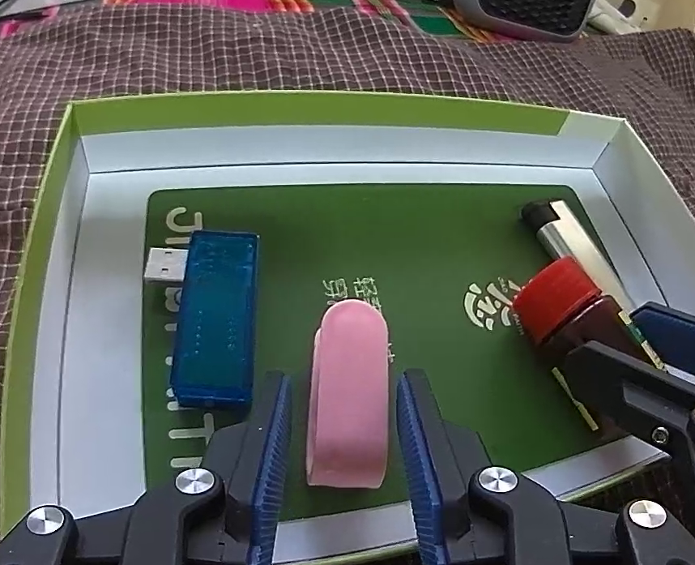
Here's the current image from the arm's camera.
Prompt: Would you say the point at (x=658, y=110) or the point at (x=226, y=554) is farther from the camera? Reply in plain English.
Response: Farther: the point at (x=658, y=110)

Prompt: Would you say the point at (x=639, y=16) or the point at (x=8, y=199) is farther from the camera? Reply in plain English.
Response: Farther: the point at (x=639, y=16)

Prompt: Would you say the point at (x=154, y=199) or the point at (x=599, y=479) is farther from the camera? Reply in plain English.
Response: Farther: the point at (x=154, y=199)

